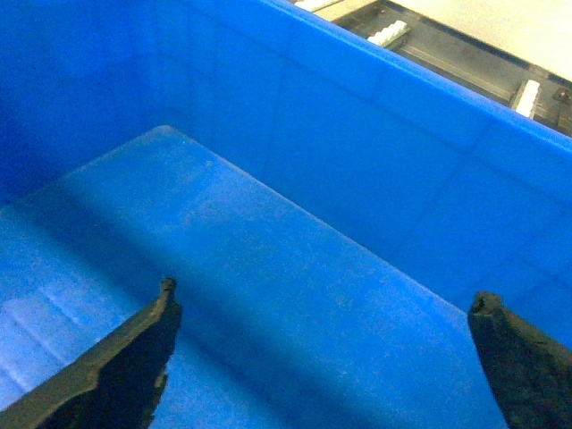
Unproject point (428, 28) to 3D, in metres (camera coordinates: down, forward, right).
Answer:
(-0.418, 0.758, 0.291)

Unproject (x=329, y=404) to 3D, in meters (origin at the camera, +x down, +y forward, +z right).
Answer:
(0.122, 0.240, 0.025)

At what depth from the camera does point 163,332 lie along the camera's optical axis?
8.7cm

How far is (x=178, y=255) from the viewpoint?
286 mm

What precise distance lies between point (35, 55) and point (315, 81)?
0.186m

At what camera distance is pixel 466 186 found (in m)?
0.228

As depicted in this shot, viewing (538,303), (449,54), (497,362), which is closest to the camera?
(497,362)

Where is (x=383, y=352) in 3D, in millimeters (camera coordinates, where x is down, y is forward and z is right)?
(97, 267, 69)

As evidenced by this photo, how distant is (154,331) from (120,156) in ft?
0.959

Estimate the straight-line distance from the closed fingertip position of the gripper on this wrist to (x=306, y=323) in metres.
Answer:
0.178

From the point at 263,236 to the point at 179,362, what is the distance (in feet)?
0.391

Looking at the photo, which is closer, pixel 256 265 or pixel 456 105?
pixel 456 105

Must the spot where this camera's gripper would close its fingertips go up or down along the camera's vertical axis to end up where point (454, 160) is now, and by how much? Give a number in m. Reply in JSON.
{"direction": "up", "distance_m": 0.062}

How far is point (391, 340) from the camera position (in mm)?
273

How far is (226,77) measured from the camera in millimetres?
286

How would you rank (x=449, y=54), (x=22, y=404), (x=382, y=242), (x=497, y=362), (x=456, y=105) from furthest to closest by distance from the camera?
(x=449, y=54)
(x=382, y=242)
(x=456, y=105)
(x=497, y=362)
(x=22, y=404)

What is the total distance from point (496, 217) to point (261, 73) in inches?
7.54

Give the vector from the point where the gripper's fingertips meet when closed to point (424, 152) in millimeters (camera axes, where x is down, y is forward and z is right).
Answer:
(-69, 129, 77)

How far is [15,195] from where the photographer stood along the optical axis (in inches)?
11.03

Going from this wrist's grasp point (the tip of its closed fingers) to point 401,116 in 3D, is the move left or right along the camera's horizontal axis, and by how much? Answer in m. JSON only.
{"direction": "right", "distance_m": 0.060}

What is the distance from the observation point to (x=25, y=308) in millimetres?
238

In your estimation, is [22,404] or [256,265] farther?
[256,265]

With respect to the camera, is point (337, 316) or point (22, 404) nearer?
point (22, 404)

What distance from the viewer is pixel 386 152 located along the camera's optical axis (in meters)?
0.246

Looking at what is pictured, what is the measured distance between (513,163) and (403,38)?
674mm

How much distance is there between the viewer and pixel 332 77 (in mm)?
235

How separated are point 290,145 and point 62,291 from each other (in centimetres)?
20.0
